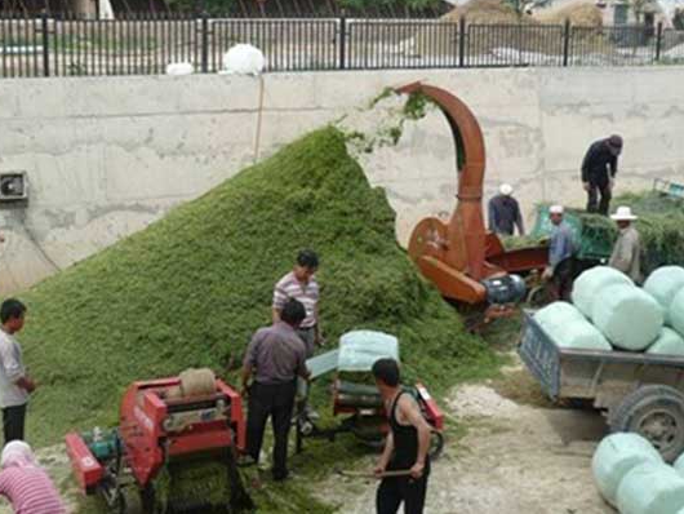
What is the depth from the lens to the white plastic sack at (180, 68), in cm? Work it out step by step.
Edges: (164, 69), (194, 67)
True size parallel to the image plane ~ 38.5 cm
Size in pixels = sqrt((194 - 164)**2 + (69 - 67)**2) = 30 px
Focal length ~ 1020 px
Depth = focal length * true size / size in pixels = 1020 * 38.5 / 30 = 1309.0 cm
